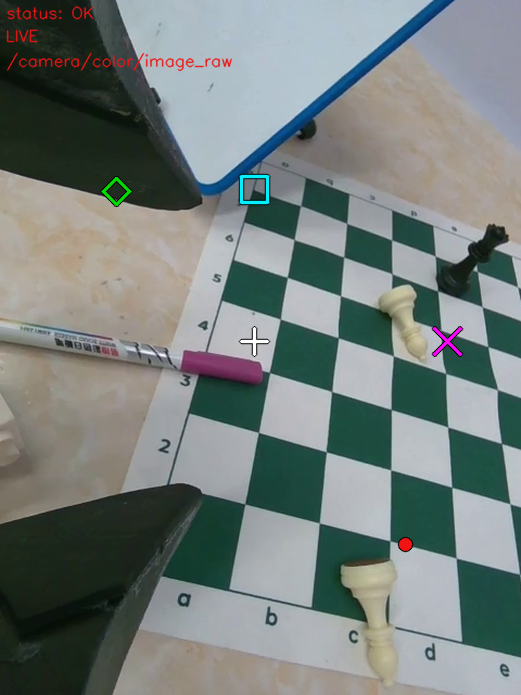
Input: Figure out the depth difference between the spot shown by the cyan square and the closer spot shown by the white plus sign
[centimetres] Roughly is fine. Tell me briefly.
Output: Something like 8 centimeters.
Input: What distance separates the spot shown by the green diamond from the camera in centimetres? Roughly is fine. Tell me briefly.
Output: Estimated at 13 centimeters.
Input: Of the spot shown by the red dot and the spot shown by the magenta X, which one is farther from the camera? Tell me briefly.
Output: The spot shown by the magenta X, I'd say.
